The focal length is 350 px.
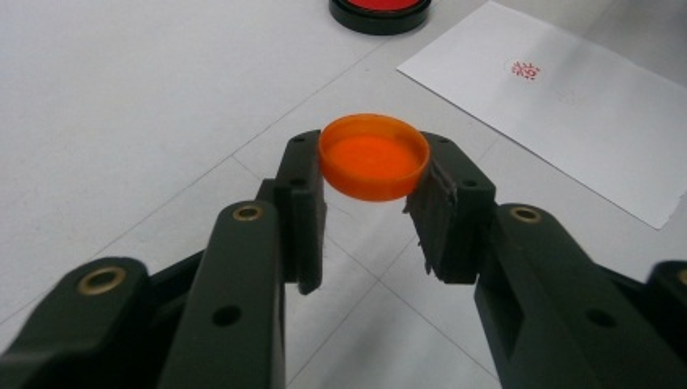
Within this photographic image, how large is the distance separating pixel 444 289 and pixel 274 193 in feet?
0.29

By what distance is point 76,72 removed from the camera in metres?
0.20

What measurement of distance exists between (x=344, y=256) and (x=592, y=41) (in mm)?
218

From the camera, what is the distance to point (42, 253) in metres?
0.14

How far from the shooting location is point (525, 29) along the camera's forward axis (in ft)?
0.75

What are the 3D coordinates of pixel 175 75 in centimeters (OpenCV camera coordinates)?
(-9.5, -6.8, 19.9)

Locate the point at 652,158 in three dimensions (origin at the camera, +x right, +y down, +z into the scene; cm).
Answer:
(15.6, -1.8, 17.5)

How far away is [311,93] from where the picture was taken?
0.637ft

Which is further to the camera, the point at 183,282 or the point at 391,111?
the point at 391,111

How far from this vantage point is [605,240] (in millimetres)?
150

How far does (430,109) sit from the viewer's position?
19.0 centimetres

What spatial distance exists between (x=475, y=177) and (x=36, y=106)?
22.1 cm

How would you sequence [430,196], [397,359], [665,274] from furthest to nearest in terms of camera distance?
[397,359], [430,196], [665,274]

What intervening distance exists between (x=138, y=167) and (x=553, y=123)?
0.21 m

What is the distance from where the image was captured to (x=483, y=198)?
0.08 meters

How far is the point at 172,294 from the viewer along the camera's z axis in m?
0.07

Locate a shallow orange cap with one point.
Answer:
(373, 154)
